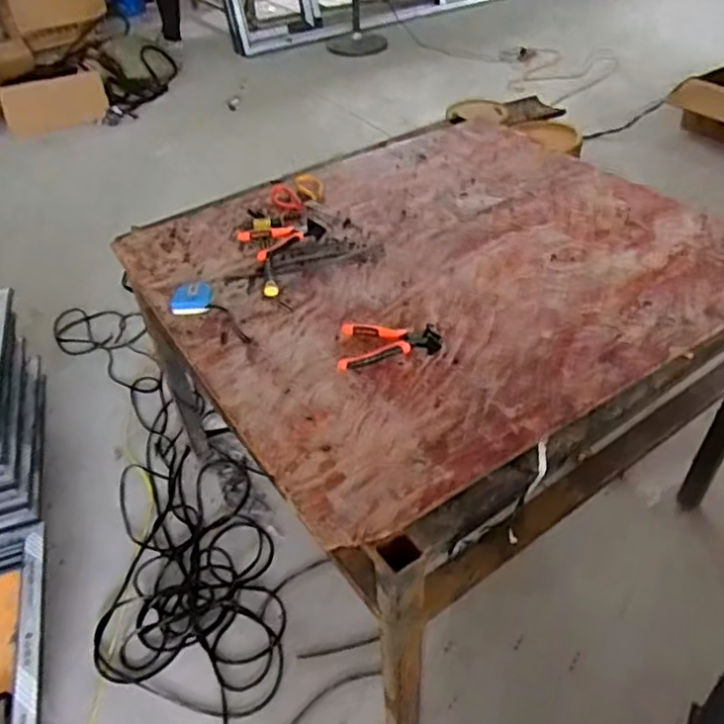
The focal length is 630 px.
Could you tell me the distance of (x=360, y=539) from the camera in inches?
31.50

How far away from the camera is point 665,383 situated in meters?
0.982

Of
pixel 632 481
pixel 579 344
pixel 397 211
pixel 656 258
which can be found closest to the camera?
pixel 579 344

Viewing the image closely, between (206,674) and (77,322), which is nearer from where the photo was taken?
(206,674)

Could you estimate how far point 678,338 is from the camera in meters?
1.033

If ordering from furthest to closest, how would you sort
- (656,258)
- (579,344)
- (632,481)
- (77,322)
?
(77,322) → (632,481) → (656,258) → (579,344)

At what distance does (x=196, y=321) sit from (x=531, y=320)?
0.589 m

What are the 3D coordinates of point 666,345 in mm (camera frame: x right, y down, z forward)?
(490, -26, 1022)

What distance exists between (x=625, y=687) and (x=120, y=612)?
1.154 metres

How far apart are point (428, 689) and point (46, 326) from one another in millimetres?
1649

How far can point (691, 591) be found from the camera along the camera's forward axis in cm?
142.5

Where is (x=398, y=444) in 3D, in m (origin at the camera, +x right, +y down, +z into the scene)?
(0.051, 0.117, 0.898)

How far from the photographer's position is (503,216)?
1.328 m

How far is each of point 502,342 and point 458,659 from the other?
0.779 metres

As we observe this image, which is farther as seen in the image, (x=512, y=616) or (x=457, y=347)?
(x=512, y=616)

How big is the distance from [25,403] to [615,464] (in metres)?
1.457

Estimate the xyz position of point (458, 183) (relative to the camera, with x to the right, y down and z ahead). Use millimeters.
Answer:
(217, -402, 1430)

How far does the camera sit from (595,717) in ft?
4.430

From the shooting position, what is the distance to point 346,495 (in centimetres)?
84.3

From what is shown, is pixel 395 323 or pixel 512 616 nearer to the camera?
pixel 395 323

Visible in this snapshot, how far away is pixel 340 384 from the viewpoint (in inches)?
39.12

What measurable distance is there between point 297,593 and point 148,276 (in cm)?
82.1

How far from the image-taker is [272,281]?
1.187m
